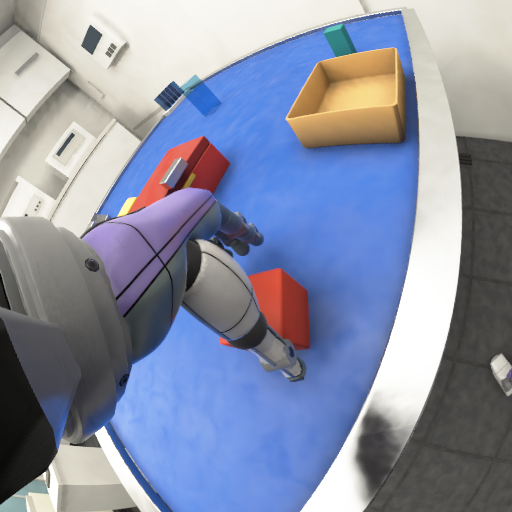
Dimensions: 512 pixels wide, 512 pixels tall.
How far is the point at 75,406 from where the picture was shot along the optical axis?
1.25 inches

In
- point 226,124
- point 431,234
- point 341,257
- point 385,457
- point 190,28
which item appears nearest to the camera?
point 385,457

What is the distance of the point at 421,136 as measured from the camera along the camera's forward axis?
0.582ft

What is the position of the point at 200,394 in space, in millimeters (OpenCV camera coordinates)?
(-55, 137, 211)

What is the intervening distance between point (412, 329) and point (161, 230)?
0.493 ft

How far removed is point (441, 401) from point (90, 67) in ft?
10.843

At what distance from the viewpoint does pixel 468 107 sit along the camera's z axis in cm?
77.7

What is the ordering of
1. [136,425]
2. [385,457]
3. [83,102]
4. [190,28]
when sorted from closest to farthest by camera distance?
1. [385,457]
2. [136,425]
3. [190,28]
4. [83,102]

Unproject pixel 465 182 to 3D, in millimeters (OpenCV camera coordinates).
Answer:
(1076, -377, 882)

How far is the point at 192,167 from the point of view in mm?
318

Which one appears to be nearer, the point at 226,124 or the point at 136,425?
the point at 136,425

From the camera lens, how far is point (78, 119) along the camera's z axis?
1.890 metres

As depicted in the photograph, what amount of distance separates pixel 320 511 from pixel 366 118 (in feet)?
1.089

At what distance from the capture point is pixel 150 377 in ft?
0.854

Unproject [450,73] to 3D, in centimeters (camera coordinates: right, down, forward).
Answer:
(96.8, -90.9, 68.3)

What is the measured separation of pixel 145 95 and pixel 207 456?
241.7cm

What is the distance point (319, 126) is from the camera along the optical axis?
0.775 ft

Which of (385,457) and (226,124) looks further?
(226,124)

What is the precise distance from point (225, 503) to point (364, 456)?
14.2 centimetres

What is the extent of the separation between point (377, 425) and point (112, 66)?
8.235 feet

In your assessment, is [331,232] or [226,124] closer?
[331,232]

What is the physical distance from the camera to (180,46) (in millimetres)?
1126

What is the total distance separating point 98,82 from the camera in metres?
1.599
